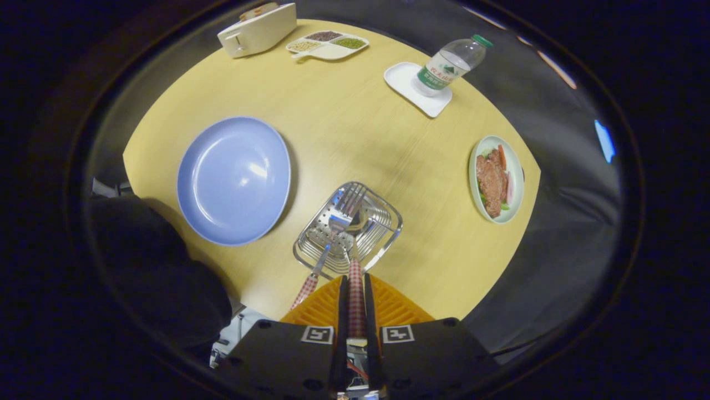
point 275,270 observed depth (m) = 0.25
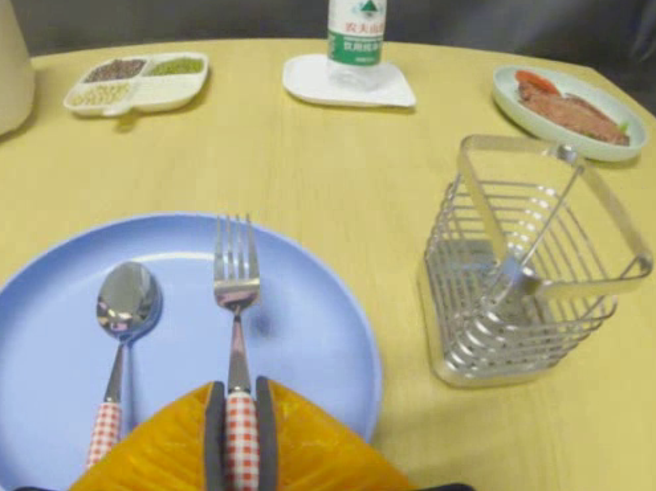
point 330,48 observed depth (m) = 0.43
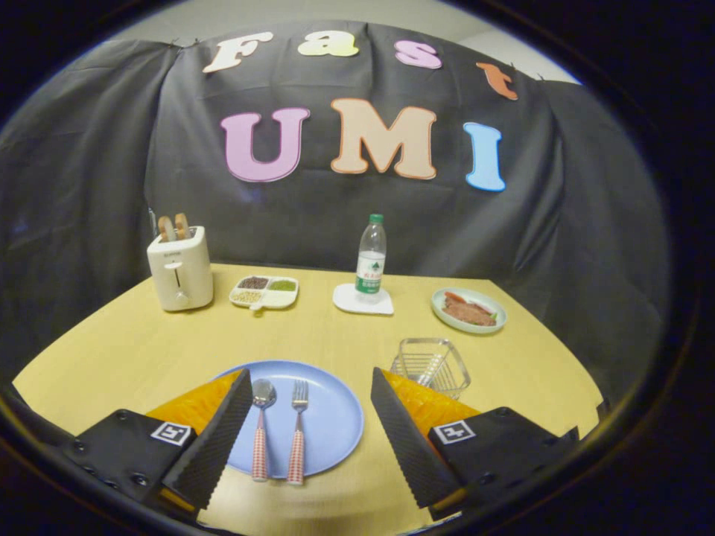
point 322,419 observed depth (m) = 0.25
